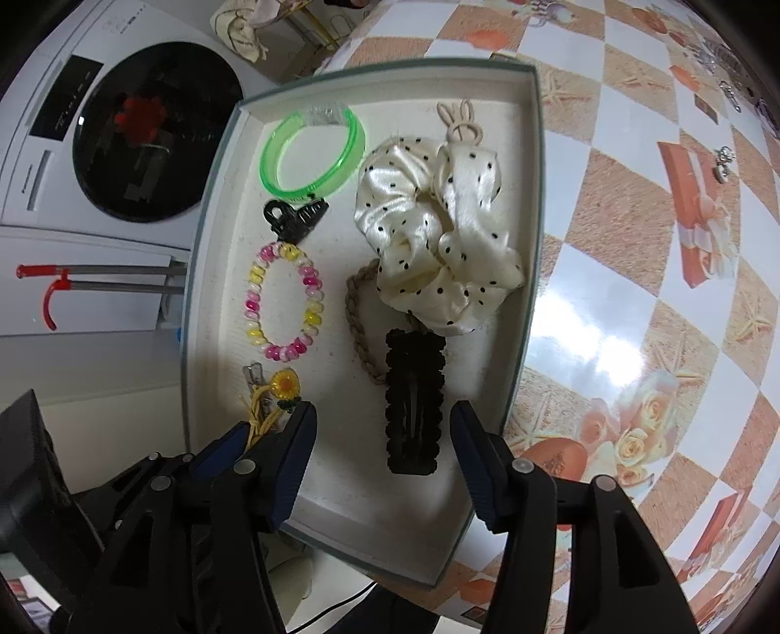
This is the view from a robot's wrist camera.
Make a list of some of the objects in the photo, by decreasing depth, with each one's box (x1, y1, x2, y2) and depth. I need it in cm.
yellow flower hair clip: [241, 368, 301, 451], 18.3 cm
white shallow box: [183, 59, 543, 586], 17.6 cm
beaded bracelet: [244, 242, 324, 362], 17.3 cm
black hair clip: [263, 198, 329, 245], 16.1 cm
brown braided hair tie: [345, 258, 428, 385], 15.8 cm
green bangle: [259, 107, 365, 201], 15.5 cm
black hair clip: [385, 329, 446, 475], 14.1 cm
beige bunny hair clip: [437, 99, 483, 146], 13.9 cm
white polka dot scrunchie: [355, 137, 525, 336], 13.0 cm

